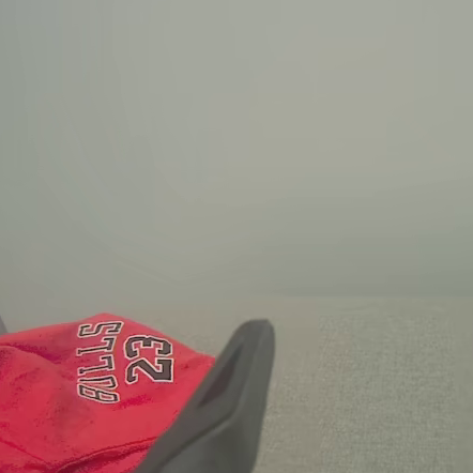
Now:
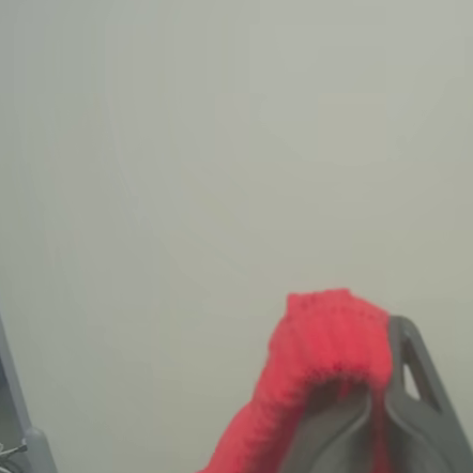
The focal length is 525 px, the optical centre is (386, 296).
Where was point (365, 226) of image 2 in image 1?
[284, 47]
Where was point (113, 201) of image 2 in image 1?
[22, 24]
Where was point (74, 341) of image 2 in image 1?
out of view
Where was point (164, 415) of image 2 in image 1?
[100, 252]
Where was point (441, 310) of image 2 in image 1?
[361, 136]
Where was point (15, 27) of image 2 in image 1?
out of view
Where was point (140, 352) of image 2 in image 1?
[69, 188]
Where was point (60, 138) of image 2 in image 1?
out of view
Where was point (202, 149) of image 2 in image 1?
out of view
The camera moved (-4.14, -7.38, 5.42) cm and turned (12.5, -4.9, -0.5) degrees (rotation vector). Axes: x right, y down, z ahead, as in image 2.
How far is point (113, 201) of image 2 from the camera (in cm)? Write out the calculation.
Match in image 1: (22, 24)
Lens distortion: too large to triangulate
Depth ≈ 71.9 cm
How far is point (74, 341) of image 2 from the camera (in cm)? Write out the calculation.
Match in image 1: out of view, so can't triangulate
Depth ≈ 80.6 cm
